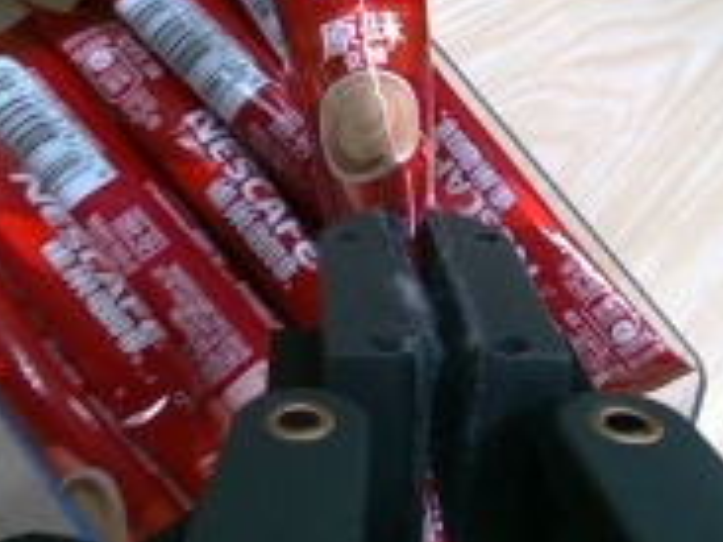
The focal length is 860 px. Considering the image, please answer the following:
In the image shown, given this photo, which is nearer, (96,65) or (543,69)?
(96,65)

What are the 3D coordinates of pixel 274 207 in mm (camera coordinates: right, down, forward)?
(-17, -12, 165)

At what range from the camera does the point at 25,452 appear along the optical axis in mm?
133

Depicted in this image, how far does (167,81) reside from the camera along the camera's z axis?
17.0cm

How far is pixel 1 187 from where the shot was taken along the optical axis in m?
0.141

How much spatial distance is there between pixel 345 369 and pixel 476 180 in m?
0.116

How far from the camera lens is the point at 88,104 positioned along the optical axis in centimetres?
16.9

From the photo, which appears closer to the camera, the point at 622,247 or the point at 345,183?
the point at 345,183

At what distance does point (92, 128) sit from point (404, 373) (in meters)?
0.111

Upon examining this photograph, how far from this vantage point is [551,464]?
7.3 cm

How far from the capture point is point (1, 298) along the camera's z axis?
136 millimetres

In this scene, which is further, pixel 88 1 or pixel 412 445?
pixel 88 1

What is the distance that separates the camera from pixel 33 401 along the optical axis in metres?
0.130

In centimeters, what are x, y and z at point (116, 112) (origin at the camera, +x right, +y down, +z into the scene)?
(-4.9, -3.2, 16.9)

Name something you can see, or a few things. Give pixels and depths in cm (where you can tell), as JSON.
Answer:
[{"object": "clear plastic tray", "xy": [574, 227]}, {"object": "red sachets", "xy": [84, 176], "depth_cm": 15.6}]

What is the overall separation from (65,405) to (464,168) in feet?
0.322

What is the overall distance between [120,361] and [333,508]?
0.084m

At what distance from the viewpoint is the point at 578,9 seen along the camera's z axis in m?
0.352
